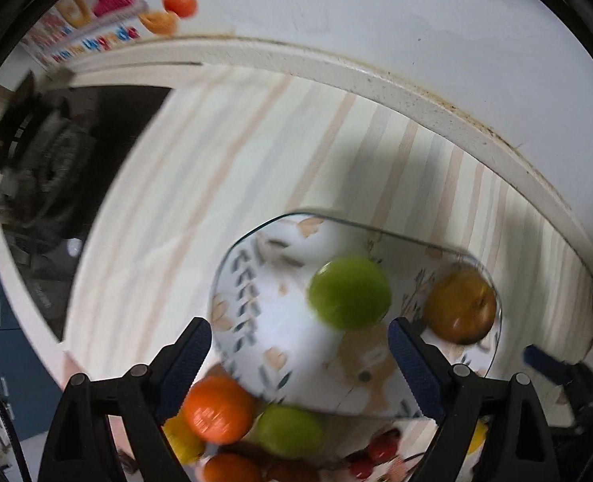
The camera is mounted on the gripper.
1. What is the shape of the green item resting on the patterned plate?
The green item on the plate is round.
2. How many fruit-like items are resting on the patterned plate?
There are two fruit-like items on the plate.
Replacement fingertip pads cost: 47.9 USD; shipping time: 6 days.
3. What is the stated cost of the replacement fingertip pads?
The stated cost of the replacement fingertip pads is 47.9 USD.
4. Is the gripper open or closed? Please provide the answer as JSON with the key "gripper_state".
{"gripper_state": "open"}
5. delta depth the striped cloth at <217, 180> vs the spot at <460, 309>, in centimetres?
8.9 cm
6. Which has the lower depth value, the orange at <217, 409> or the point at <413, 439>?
The orange at <217, 409>
